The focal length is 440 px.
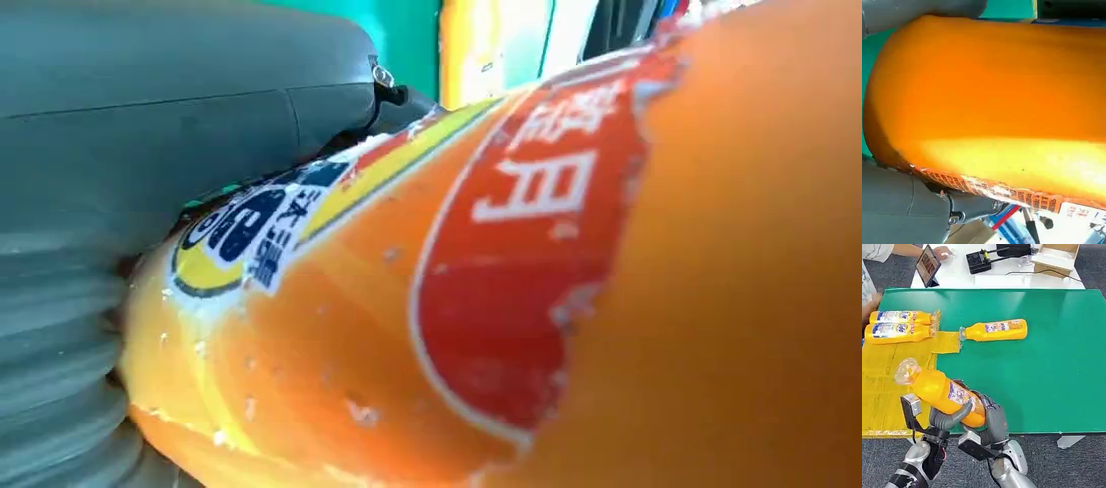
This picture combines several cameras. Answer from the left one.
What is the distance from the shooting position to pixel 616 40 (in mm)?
1015
